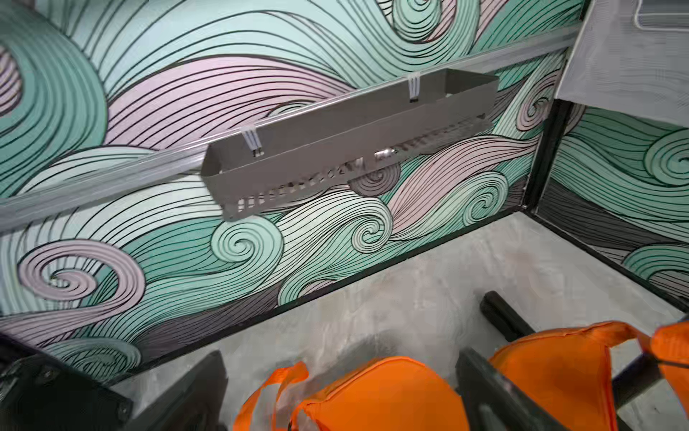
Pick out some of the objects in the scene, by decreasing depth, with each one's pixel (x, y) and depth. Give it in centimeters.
- orange fabric bag: [397, 393]; 36.1 cm
- orange fabric bag: [567, 372]; 28.1 cm
- gray metal basket: [254, 171]; 27.3 cm

